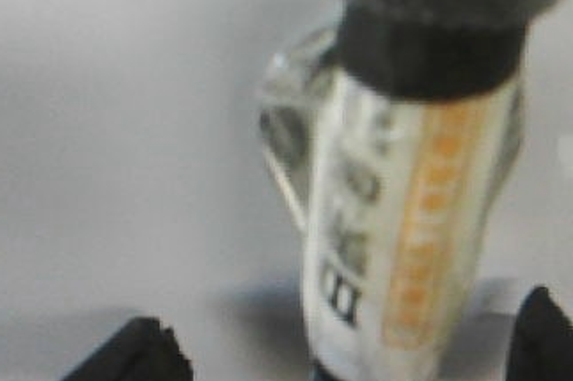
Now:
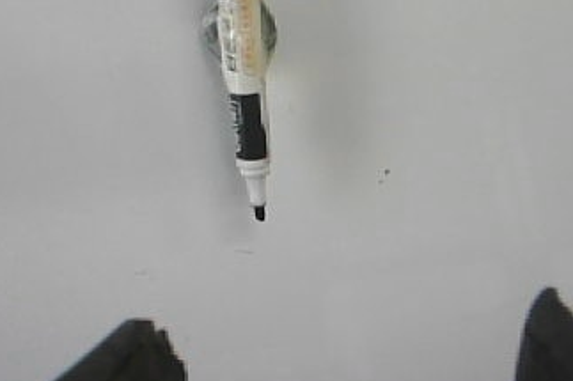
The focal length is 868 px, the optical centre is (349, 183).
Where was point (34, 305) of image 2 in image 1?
out of view
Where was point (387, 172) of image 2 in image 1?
out of view
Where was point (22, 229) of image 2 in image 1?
out of view
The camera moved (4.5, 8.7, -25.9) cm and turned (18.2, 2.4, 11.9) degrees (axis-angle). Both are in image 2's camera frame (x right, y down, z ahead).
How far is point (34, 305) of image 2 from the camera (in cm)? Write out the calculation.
Same point in image 1: out of view, so can't triangulate
Depth ≈ 39.2 cm
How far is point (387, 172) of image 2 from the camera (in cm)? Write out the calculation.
Same point in image 1: out of view, so can't triangulate
Depth ≈ 39.1 cm
